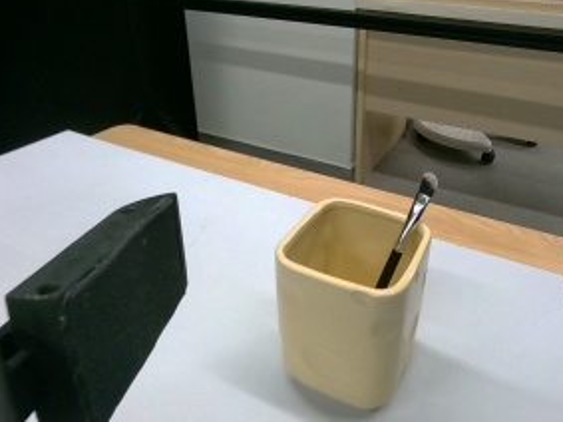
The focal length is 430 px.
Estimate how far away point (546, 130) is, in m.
1.355
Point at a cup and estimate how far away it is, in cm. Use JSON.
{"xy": [349, 321], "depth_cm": 23.8}
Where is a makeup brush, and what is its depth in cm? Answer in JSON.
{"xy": [428, 188], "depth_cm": 27.6}
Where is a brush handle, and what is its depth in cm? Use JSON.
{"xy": [392, 259], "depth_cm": 28.2}
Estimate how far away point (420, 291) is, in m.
0.285
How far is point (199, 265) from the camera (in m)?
0.405
